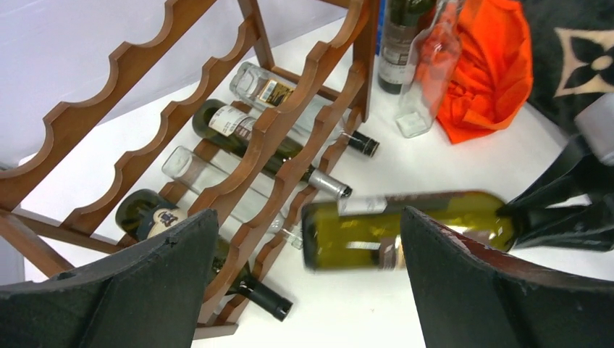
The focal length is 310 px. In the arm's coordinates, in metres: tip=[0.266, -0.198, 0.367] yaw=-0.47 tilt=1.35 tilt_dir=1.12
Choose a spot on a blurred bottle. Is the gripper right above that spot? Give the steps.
Blurred bottle: at (355, 230)
Going straight down, the gripper lands at: (336, 295)
Gap right in the picture: about 0.027 m
Gap up in the picture: about 0.035 m
Picture right, in the arm's axes = (cos(yaw), sin(yaw)) = (cos(-0.47), sin(-0.47)) = (0.892, -0.453)
Picture up, in the arm's axes = (-sin(yaw), cos(yaw)) = (0.453, 0.892)
Move = gap right * picture right + gap up * picture up = 0.027 * (0.892, -0.453) + 0.035 * (0.453, 0.892) = (0.040, 0.019) m
New position = tip + move = (0.266, -0.198) + (0.040, 0.019) = (0.306, -0.179) m
Length of the move = sqrt(0.040^2 + 0.019^2) = 0.044 m
Lined up (within 0.02 m)? 0.044 >= 0.02, so no
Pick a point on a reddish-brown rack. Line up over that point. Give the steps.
Reddish-brown rack: at (289, 122)
Going straight down, the gripper lands at: (336, 295)
Gap right in the picture: about -0.032 m
Gap up in the picture: about 0.143 m
Picture right, in the arm's axes = (cos(yaw), sin(yaw)) = (cos(-0.47), sin(-0.47)) = (0.892, -0.453)
Picture up, in the arm's axes = (-sin(yaw), cos(yaw)) = (0.453, 0.892)
Move = gap right * picture right + gap up * picture up = -0.032 * (0.892, -0.453) + 0.143 * (0.453, 0.892) = (0.036, 0.142) m
New position = tip + move = (0.266, -0.198) + (0.036, 0.142) = (0.302, -0.056) m
Length of the move = sqrt(0.036^2 + 0.142^2) = 0.146 m
Lined up to begin with (within 0.02 m)? 0.146 >= 0.02, so no
